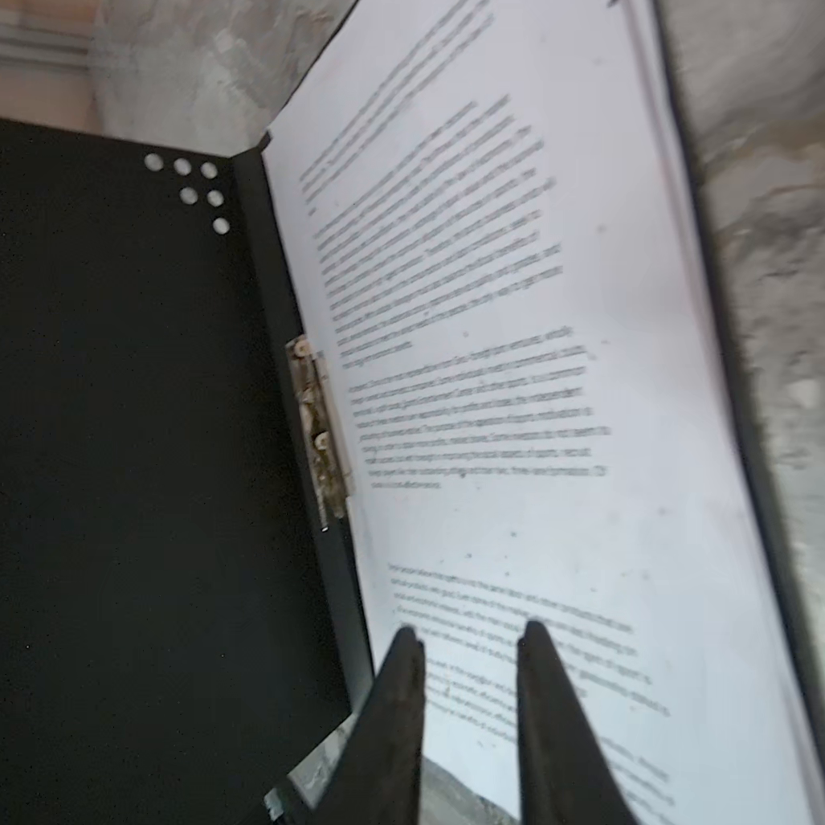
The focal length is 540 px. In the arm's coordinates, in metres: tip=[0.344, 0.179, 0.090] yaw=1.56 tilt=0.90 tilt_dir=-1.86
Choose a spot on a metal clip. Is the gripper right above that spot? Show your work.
Metal clip: pixel (329, 479)
Going straight down, the gripper lands at: (677, 507)
Gap right in the picture: about -0.186 m
Gap up in the picture: about -0.063 m (measured parallel to the ground, though from here the point appears above the landing spot)
Picture right, in the arm's axes = (cos(yaw), sin(yaw)) = (cos(1.56), sin(1.56)) = (0.011, 1.000)
Picture up, in the arm's axes = (-sin(yaw), cos(yaw)) = (-1.000, 0.011)
Move = gap right * picture right + gap up * picture up = -0.186 * (0.011, 1.000) + (-0.063) * (-1.000, 0.011) = (0.061, -0.187) m
Target = tip + move = (0.344, 0.179) + (0.061, -0.187) = (0.405, -0.008) m
Distance to move = sqrt(0.061^2 + (-0.187)^2) = 0.197 m
Lined up (within 0.02 m)? 0.197 >= 0.02, so no
